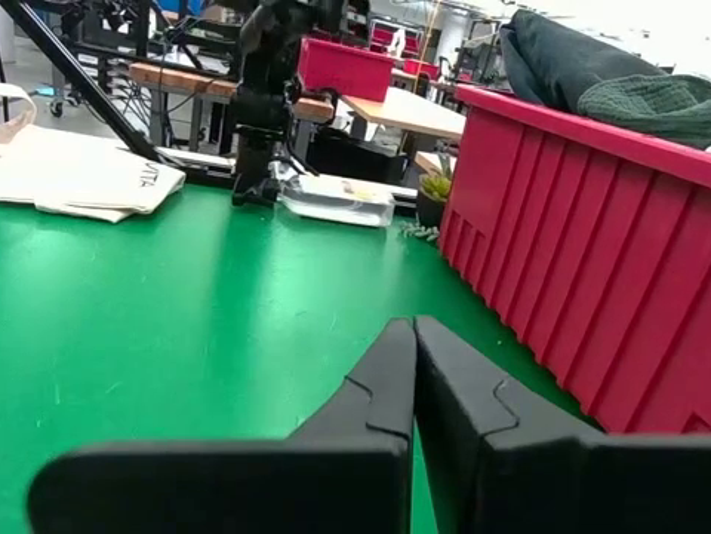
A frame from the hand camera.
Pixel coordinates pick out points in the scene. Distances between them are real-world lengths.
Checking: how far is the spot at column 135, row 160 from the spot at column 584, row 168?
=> 57.1 centimetres
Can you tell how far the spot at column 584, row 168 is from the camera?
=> 37.4 centimetres
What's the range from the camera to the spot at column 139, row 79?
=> 176.4 centimetres
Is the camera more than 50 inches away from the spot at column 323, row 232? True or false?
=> False
